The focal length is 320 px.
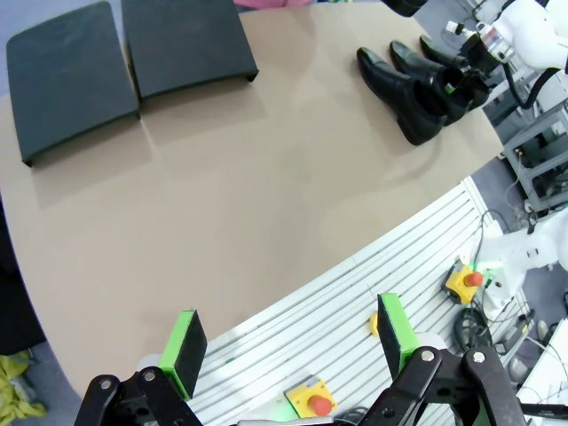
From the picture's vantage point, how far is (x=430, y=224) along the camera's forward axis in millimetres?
815

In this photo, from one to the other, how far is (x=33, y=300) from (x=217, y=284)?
0.31 meters

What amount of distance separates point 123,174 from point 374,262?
0.56 m

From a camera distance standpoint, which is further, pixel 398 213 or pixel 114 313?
pixel 398 213

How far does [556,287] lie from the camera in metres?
2.08

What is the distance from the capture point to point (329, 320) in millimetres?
666

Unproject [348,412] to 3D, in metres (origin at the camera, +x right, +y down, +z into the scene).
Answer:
(0.139, 0.430, 0.618)

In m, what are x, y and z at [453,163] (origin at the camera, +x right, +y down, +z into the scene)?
(0.415, -0.135, 0.717)

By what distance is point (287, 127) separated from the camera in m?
0.60

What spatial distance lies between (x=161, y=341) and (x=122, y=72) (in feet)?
1.41

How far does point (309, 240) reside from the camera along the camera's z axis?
550mm

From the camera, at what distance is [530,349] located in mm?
1764

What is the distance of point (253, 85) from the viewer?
0.60 meters

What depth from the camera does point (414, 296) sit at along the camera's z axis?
0.74m

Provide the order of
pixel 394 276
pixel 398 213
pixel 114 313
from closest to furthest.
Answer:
pixel 114 313 → pixel 398 213 → pixel 394 276

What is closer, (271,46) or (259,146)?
(259,146)

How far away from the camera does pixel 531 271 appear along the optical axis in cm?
200.3

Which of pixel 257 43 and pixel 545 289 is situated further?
pixel 545 289

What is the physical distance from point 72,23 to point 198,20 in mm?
238

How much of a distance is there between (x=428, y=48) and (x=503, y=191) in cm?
182.7

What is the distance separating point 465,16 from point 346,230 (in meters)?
3.81

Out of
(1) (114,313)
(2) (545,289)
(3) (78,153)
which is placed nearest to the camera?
(1) (114,313)

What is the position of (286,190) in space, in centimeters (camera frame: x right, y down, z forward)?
(0.1, -4.9, 56.2)
